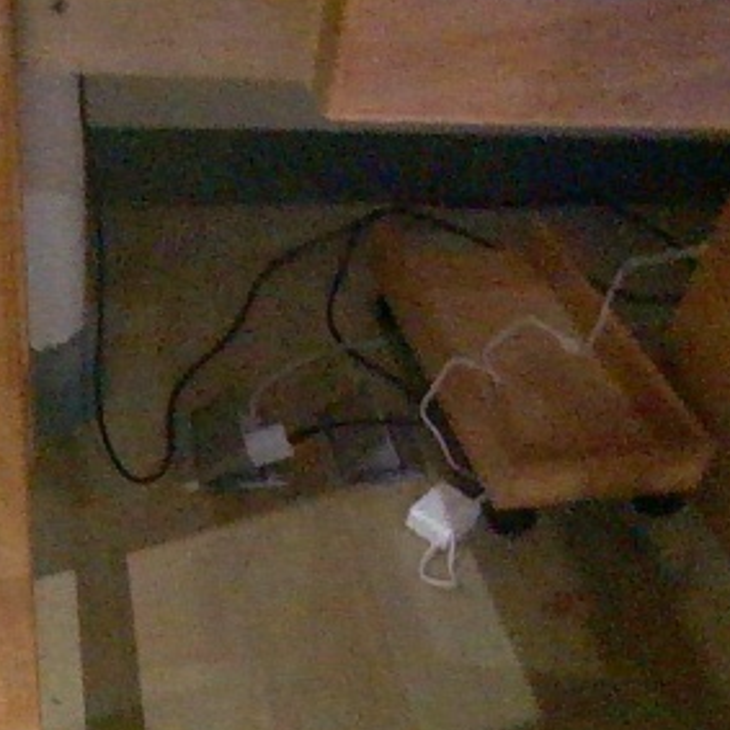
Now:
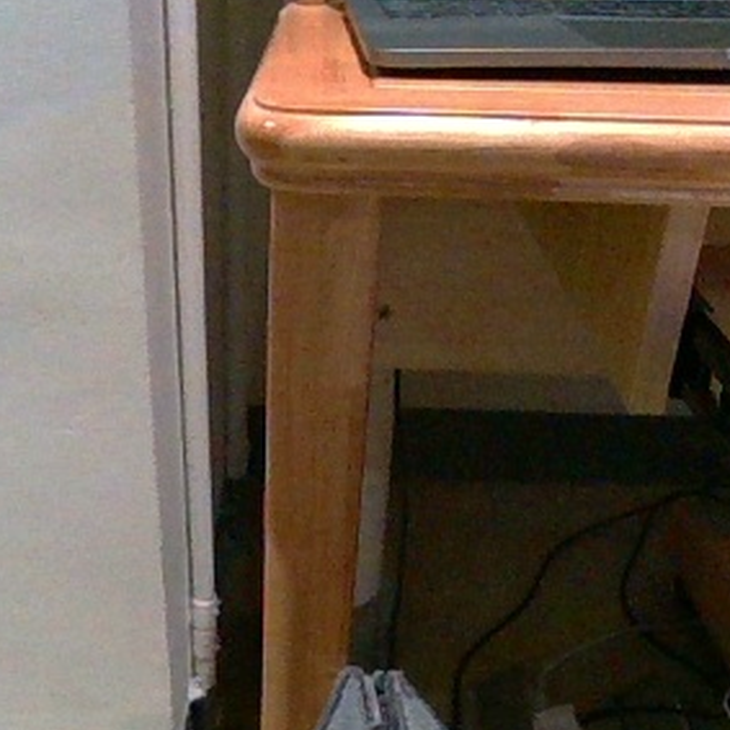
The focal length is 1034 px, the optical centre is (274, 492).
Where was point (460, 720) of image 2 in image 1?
[174, 447]
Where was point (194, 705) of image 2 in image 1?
out of view
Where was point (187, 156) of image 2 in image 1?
out of view
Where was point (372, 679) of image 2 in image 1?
on the gripper
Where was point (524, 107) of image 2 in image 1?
out of view
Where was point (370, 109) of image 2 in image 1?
out of view
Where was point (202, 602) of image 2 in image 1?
out of view
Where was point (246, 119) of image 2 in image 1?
out of view
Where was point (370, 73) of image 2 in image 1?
out of view
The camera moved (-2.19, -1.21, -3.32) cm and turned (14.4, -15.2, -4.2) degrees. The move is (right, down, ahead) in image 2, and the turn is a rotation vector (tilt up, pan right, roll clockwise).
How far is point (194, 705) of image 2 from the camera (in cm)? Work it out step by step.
Same point in image 1: out of view, so can't triangulate
Depth ≈ 96.3 cm
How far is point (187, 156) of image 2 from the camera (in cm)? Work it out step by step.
Same point in image 1: out of view, so can't triangulate
Depth ≈ 69.5 cm
